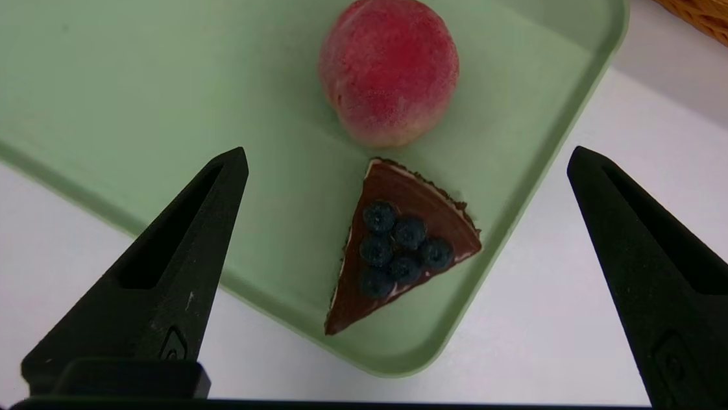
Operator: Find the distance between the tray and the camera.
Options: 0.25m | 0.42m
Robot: 0.25m
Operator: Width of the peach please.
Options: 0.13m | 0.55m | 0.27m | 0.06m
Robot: 0.06m
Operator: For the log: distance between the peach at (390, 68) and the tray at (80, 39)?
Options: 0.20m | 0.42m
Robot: 0.20m
